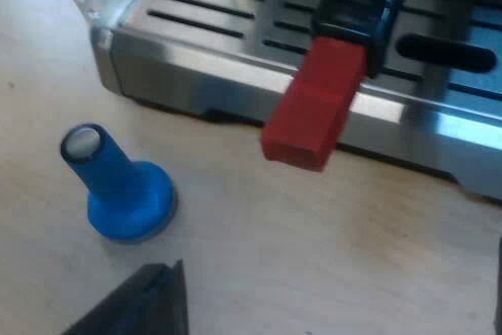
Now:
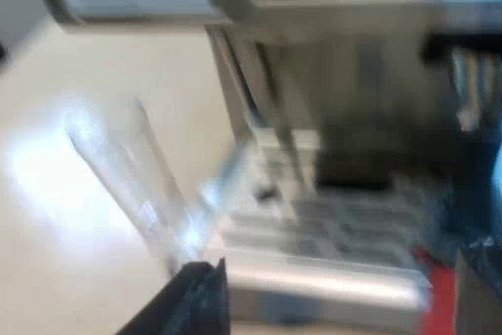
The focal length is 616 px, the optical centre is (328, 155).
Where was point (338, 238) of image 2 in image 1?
[267, 33]
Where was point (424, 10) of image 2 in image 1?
out of view
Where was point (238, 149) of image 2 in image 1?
out of view
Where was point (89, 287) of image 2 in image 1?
[23, 55]
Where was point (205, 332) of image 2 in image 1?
on the gripper
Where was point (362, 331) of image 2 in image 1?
hidden
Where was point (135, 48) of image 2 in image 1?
out of view
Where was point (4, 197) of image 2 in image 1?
out of view
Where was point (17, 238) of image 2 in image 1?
out of view
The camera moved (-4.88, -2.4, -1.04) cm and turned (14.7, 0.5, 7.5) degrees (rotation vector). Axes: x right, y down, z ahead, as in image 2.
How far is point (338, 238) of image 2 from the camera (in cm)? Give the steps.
Same point in image 1: (267, 33)
Lens distortion: small
Without the rotation = (267, 33) rotated by (-14.7, -0.5, -7.5) degrees = (258, 201)
Parallax in x = 258 - 338 = -80 px
Pixels from centre = 258 - 328 = -70 px
Depth = (focal length * move right - pixels from centre * move ahead) / parallax = (616 * (-4.88) - (-70) * (-1.04)) / (-80) = (-3006.08 - 72.8) / (-80) = -3078.88 / (-80) = 38.5 cm
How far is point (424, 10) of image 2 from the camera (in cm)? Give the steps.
Same point in image 1: out of view, so can't triangulate
Depth by eye ~ 23.3 cm
